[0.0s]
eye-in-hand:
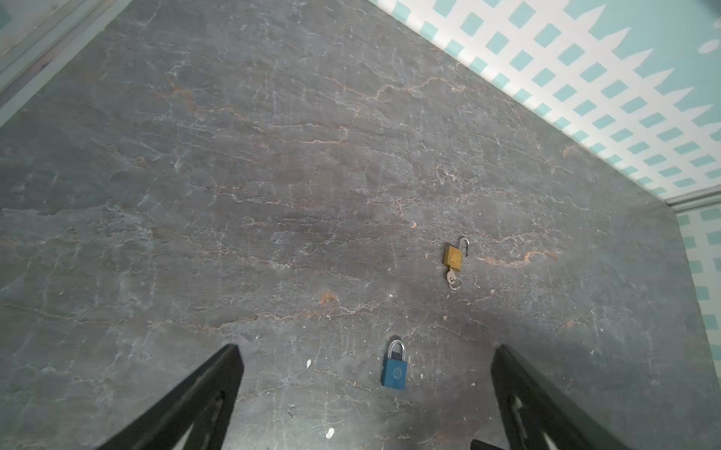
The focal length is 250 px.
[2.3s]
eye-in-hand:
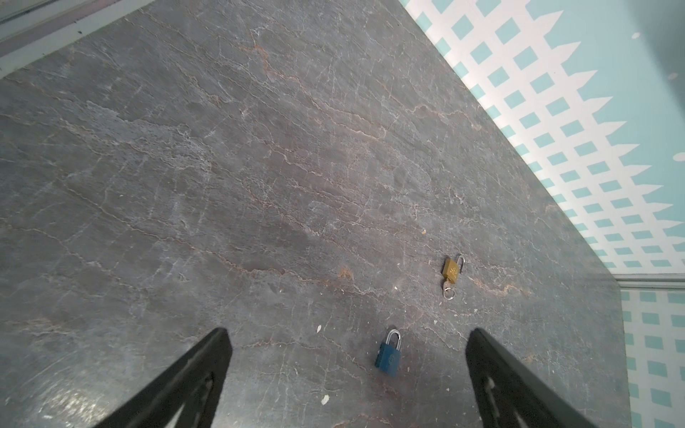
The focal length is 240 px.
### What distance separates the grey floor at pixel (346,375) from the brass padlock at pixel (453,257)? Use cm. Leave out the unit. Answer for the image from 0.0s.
18.2

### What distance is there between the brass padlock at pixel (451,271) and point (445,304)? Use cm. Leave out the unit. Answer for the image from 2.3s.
4.4

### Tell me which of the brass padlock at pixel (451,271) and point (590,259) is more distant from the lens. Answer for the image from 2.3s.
point (590,259)

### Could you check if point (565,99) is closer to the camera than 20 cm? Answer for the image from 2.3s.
No

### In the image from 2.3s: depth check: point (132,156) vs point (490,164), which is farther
point (490,164)

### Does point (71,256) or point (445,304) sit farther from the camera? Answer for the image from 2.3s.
point (445,304)

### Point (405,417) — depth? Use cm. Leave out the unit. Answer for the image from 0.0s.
25.9

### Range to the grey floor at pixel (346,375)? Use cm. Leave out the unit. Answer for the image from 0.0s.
25.0

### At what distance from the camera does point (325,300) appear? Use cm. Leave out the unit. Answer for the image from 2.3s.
25.1

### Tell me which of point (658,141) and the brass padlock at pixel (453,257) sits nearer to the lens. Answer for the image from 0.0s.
brass padlock at pixel (453,257)

